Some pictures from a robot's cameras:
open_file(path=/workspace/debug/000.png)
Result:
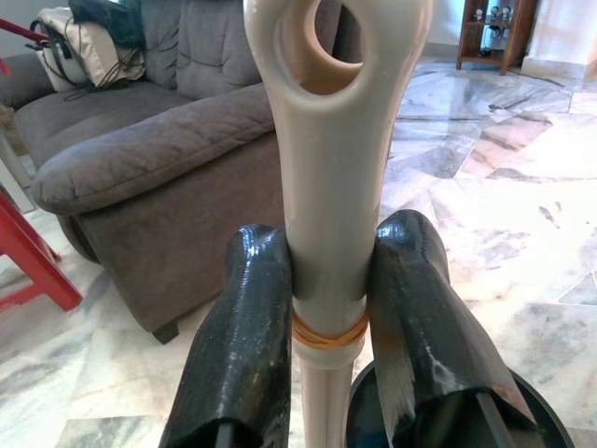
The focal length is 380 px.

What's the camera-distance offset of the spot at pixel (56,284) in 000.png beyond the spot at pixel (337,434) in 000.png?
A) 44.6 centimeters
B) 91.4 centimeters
B
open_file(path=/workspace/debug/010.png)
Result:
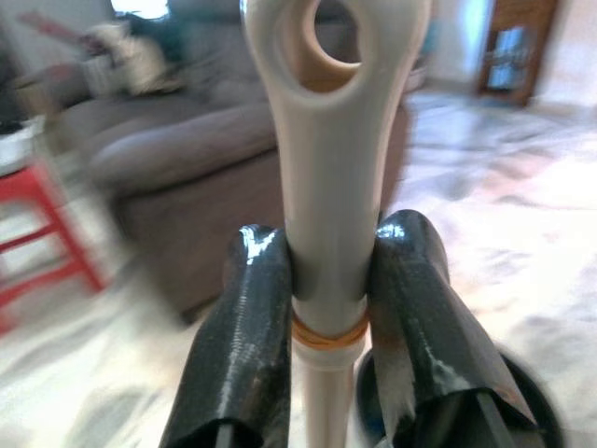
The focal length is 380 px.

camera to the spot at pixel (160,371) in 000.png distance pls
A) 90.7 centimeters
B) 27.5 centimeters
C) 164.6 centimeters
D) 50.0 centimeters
A
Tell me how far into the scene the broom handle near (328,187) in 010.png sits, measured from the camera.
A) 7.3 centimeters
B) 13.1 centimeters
A
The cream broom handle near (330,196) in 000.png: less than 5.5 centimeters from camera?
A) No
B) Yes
A
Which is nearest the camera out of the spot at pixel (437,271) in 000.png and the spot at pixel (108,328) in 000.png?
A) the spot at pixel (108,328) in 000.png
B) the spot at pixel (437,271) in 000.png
B
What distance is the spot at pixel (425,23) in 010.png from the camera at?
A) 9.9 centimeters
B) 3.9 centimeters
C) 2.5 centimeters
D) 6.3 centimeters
D
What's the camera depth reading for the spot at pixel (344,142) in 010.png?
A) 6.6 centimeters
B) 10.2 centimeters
A
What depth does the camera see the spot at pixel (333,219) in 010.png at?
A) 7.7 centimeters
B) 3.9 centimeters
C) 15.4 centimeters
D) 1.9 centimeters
A
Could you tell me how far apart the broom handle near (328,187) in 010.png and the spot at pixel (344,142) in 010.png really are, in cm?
1.0 centimeters
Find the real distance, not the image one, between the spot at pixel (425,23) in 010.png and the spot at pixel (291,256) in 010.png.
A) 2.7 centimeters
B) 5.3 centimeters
B
